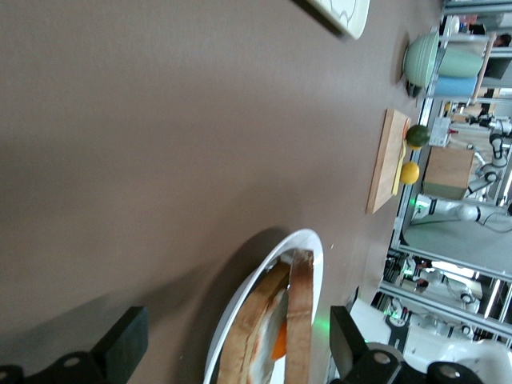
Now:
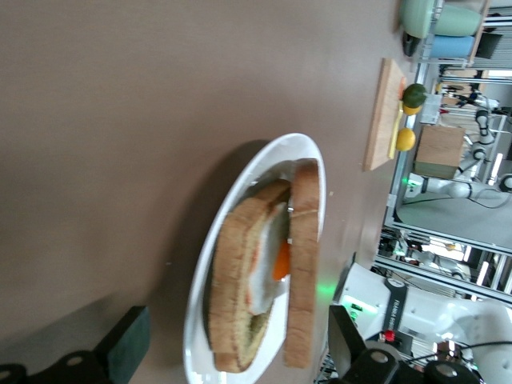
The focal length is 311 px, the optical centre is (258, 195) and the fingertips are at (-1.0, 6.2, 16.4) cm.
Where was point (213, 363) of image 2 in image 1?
out of view
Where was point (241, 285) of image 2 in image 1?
[243, 375]
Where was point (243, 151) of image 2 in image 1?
[249, 246]
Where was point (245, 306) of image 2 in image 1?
out of view
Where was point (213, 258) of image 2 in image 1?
[219, 355]
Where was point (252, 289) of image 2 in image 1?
[253, 374]
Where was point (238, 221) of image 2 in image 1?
[241, 328]
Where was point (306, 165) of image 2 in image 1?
[302, 267]
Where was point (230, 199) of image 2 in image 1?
[236, 309]
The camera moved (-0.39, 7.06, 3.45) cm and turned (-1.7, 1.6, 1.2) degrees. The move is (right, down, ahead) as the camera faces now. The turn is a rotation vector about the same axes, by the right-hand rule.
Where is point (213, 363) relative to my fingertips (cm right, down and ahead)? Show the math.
In image 1: out of view, so can't triangulate
Depth by eye ≈ 21.3 cm
Right of the camera = (x - centre x) × depth / focal length = (213 - 258) × 21.3 / 311 = -3.1 cm
Down from the camera = (y - centre y) × depth / focal length = (363 - 195) × 21.3 / 311 = 11.5 cm
Offset = (right, down, depth) - fingertips = (-3.1, 11.5, 21.3) - (-1.0, 6.2, 16.4) = (-2.1, 5.3, 4.9) cm
Between the fingers? no
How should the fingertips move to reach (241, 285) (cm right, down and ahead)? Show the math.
In image 1: (243, 375)
Lens distortion: small
Corrected for the turn = (243, 375) rotated by (1.7, -1.6, -1.2) degrees = (238, 364)
Parallax in y = 364 - 285 = 79 px
Pixels from centre = 364 - 195 = 169 px
Depth = (focal length × move down - pixels from centre × move ahead) / parallax = (311 × 7.06 - 169 × 3.45) / 79 = (2195.66 - 583.05) / 79 = 1612.61 / 79 = 20.4 cm
Right of the camera = (x - centre x) × depth / focal length = (241 - 258) × 20.4 / 311 = -1.1 cm
Down from the camera = (y - centre y) × depth / focal length = (285 - 195) × 20.4 / 311 = 5.9 cm
Offset = (right, down, depth) - fingertips = (-1.1, 5.9, 20.4) - (-1.0, 6.2, 16.4) = (-0.1, -0.3, 4.0) cm
Between the fingers? no
